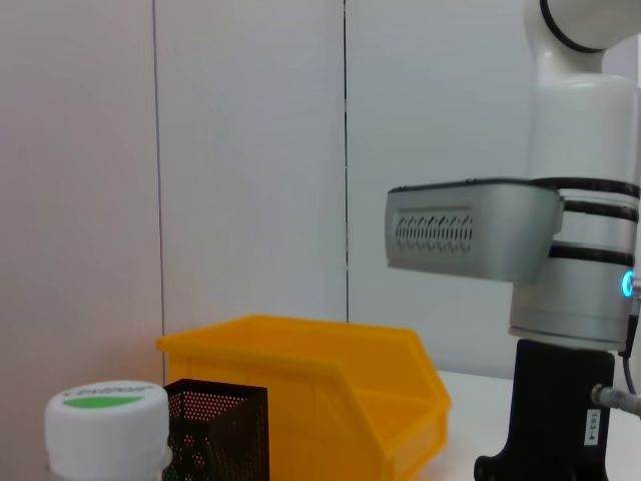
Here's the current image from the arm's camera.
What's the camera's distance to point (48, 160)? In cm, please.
47.7 cm
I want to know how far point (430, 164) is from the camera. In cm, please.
86.2 cm
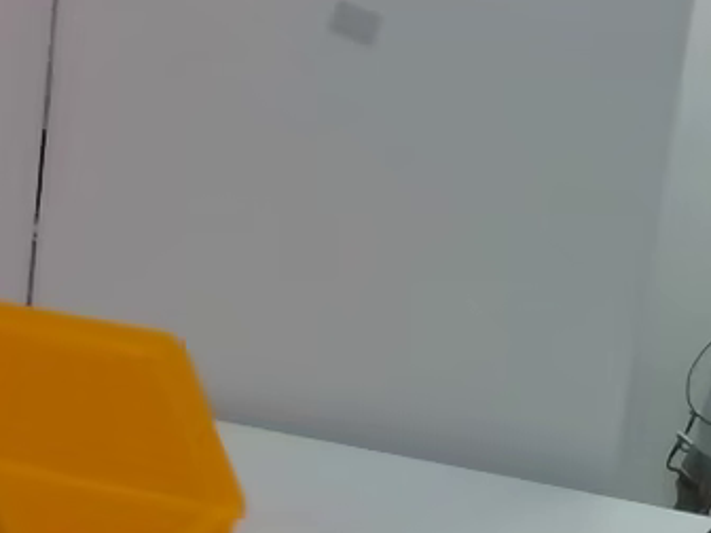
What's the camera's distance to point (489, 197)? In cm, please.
78.8 cm
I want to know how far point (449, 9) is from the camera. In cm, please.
78.0 cm
